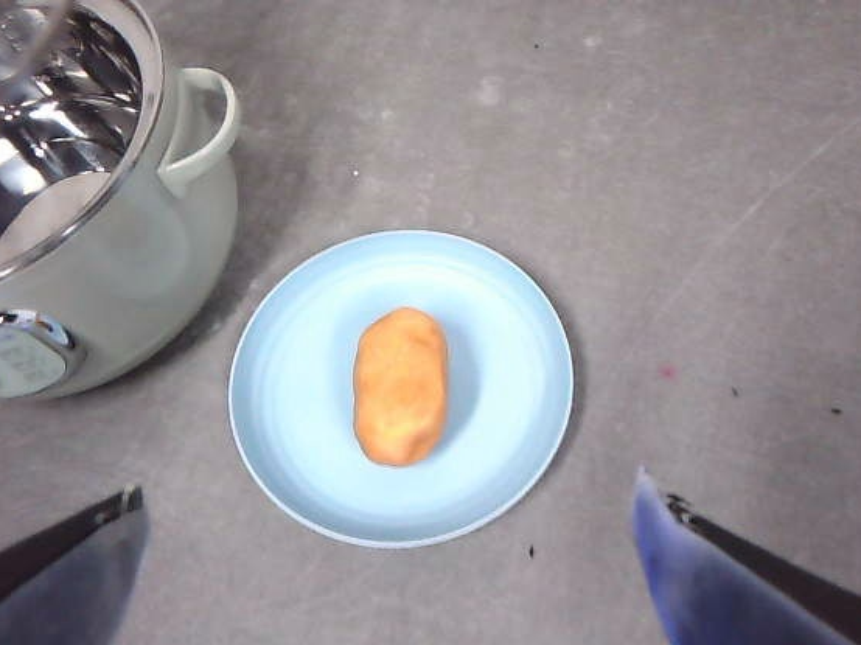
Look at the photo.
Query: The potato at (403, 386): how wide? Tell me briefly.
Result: Looks like 51 mm.
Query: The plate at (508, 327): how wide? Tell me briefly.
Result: Looks like 199 mm.
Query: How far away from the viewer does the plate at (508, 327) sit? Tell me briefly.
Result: I'd say 426 mm.
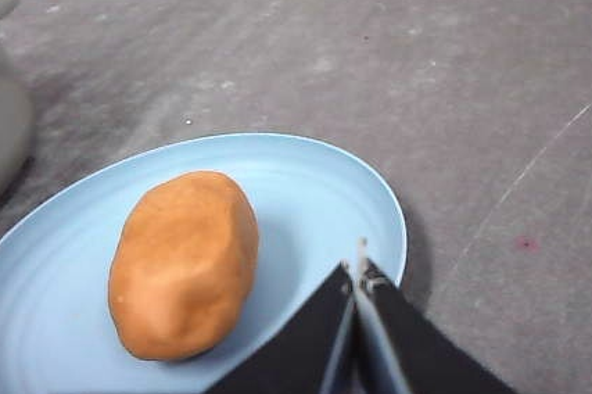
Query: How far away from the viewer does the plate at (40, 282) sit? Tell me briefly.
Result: I'd say 304 mm.
